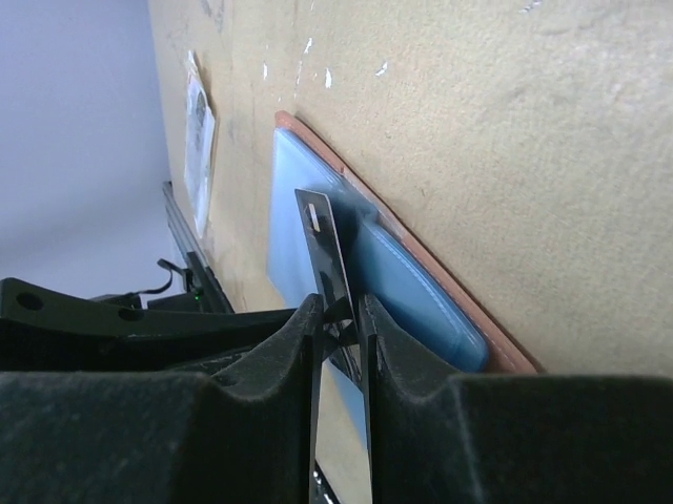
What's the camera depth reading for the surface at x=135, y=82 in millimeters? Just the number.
564

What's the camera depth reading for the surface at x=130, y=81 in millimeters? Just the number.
560

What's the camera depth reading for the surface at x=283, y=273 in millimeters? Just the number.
224

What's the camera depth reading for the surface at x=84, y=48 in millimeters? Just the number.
520

